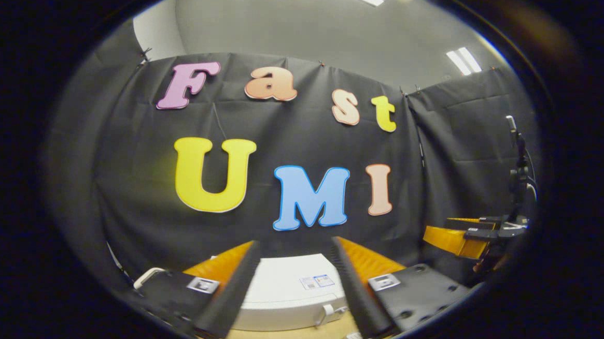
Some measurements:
estimated depth of the point at (x=296, y=168) = 28.5 inches
depth at the point at (x=406, y=140) = 38.4 inches
the point at (x=268, y=182) ↔ the point at (x=391, y=163) distance = 29.1 inches
est. distance the point at (x=406, y=140) to the point at (x=225, y=187) = 44.8 inches
foreground pick, the point at (x=348, y=157) vs the point at (x=225, y=187) = the point at (x=225, y=187)
the point at (x=268, y=182) or the point at (x=391, y=163) farther away = the point at (x=391, y=163)
the point at (x=238, y=46) z-depth = 56.8 inches
